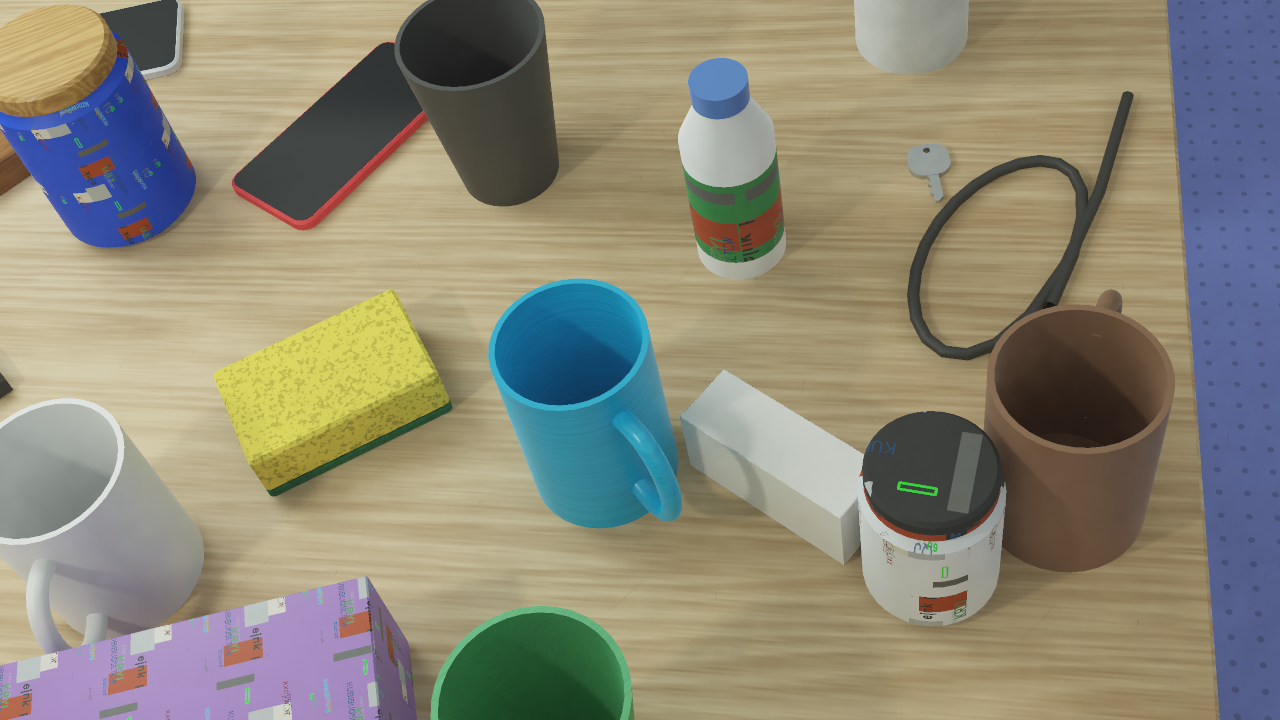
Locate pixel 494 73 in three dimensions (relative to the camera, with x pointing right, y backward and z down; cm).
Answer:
(-8.6, -91.1, -16.9)

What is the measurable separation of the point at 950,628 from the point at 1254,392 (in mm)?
942

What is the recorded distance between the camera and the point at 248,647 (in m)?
0.685

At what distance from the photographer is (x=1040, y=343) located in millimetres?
703

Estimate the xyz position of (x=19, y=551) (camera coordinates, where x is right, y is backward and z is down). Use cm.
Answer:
(-28.4, -70.6, 8.8)

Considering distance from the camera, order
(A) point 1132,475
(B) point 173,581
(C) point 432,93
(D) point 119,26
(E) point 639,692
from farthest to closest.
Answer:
(D) point 119,26, (C) point 432,93, (B) point 173,581, (E) point 639,692, (A) point 1132,475

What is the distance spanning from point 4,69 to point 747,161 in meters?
0.418

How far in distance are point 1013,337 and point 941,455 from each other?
67 mm

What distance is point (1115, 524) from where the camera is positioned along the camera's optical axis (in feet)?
2.284

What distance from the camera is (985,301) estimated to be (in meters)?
0.824

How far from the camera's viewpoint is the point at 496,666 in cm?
65.3

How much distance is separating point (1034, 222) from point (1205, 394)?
0.779 meters

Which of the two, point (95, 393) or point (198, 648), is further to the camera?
point (95, 393)

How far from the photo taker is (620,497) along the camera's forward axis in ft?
2.482

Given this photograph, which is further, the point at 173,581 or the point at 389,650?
the point at 173,581

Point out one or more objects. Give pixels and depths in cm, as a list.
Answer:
- mug (104, 548): 72.4 cm

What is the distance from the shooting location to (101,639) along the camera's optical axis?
753 mm

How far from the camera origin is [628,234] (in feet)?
2.914
